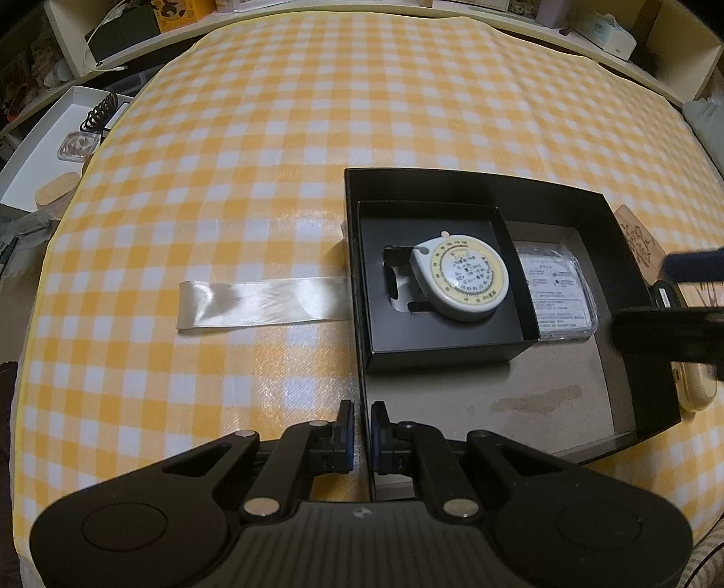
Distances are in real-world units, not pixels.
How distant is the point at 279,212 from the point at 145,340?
13.7 cm

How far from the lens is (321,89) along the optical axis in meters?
0.293

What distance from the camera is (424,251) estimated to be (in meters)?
0.189

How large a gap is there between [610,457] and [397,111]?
1.190ft

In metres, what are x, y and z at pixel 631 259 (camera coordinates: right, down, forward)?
(0.190, -0.049, 0.178)

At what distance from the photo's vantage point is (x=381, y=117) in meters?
0.282

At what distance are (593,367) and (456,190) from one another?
0.168 m

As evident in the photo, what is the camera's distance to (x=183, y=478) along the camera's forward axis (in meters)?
0.063

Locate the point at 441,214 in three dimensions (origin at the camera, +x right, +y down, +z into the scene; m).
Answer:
(0.053, -0.077, 0.212)

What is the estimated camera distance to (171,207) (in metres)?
0.236

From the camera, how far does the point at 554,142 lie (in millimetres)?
296

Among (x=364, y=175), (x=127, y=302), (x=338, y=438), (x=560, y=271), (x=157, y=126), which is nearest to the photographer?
(x=338, y=438)

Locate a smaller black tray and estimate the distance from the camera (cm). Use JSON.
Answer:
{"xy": [435, 353], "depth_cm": 17.7}

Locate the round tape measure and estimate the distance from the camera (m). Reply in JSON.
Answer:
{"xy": [461, 283], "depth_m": 0.181}

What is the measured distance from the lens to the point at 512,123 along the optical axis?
297 millimetres

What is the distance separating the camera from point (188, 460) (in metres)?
0.072

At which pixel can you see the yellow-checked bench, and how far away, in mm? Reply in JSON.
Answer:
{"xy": [271, 135], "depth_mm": 267}

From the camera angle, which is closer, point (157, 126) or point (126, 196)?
point (126, 196)

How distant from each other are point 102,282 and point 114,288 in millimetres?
17

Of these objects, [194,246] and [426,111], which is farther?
[426,111]
